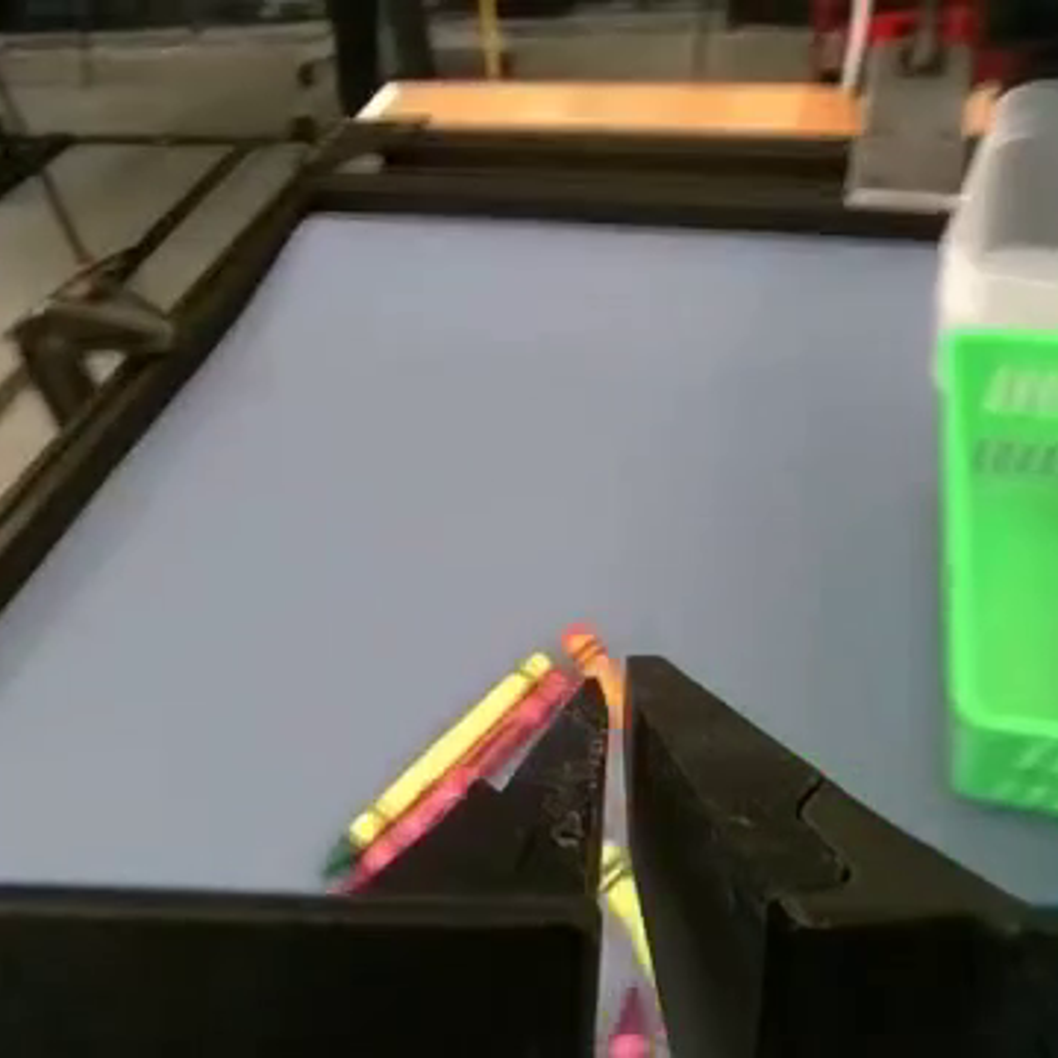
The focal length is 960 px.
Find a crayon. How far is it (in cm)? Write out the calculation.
Position in the image: (480, 718)
Edges: (326, 866), (547, 658)
Apparent size = sqrt((547 - 326)^2 + (866 - 658)^2) = 303 px
True size ≈ 8.8 cm
Depth = focal length * true size / apparent size = 960 * 8.8 / 303 = 27.9 cm
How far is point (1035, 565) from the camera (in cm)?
30.4
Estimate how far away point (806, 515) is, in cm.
33.1
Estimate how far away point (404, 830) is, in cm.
26.1
